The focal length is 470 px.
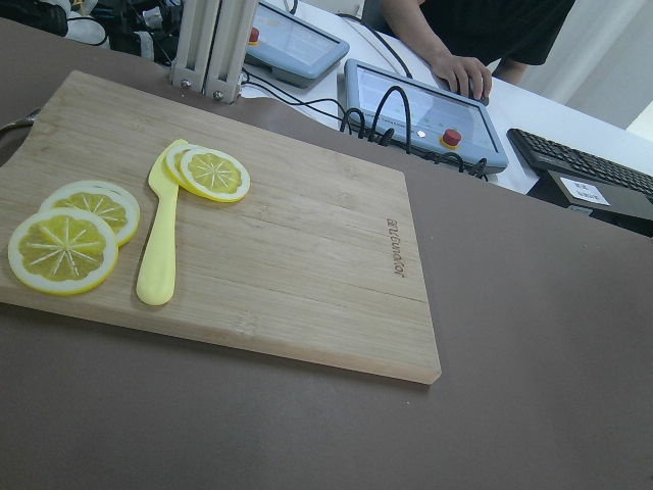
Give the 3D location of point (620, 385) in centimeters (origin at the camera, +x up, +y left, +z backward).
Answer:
(-12.4, -26.4, -42.5)

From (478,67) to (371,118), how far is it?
0.40 metres

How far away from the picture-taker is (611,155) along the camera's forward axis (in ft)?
3.65

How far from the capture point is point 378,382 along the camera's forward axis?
0.33 metres

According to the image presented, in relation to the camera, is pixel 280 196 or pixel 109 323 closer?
pixel 109 323

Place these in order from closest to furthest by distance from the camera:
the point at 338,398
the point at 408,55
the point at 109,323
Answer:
the point at 109,323
the point at 338,398
the point at 408,55

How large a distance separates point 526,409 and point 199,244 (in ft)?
0.91

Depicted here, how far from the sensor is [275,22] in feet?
2.90

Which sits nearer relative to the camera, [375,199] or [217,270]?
[217,270]

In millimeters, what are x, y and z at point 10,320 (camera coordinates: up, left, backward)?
(-42, 183, -273)

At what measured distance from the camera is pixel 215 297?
31.3 cm

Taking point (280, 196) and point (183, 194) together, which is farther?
point (280, 196)

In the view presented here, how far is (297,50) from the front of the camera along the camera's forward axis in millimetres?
833

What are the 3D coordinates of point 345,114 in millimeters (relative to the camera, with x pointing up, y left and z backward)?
(169, -23, -603)

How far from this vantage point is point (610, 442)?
37.4cm

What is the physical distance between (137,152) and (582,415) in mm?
415

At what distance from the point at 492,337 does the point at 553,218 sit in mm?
253

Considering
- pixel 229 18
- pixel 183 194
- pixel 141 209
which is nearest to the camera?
pixel 141 209

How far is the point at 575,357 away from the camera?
42.7 centimetres

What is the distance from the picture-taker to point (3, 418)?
9.41 inches

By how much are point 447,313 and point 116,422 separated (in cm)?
26.5

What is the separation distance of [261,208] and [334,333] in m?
0.12

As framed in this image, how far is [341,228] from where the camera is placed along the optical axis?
406 mm
